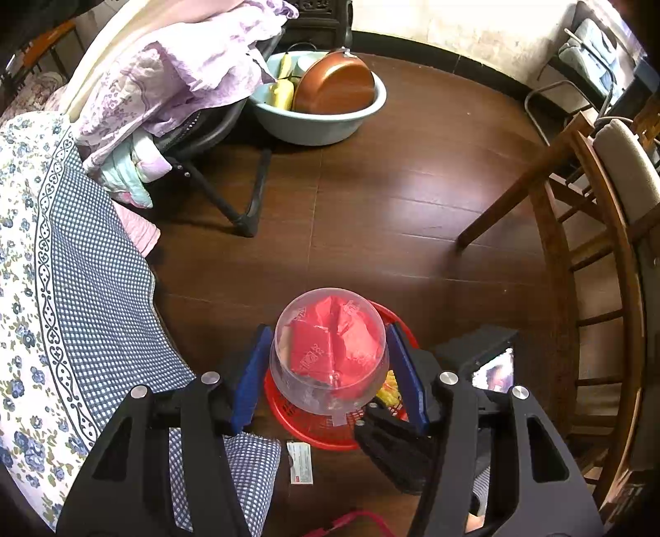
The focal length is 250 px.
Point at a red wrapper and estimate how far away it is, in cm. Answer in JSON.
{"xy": [335, 345], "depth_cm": 8.6}
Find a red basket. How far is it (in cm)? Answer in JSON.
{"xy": [314, 429], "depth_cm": 29.9}
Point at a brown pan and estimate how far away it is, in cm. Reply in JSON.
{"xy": [338, 84], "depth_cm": 48.5}
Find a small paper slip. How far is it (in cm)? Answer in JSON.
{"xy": [299, 450], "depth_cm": 39.4}
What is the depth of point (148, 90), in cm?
16.5
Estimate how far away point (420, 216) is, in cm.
59.1
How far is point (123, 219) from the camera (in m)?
0.304
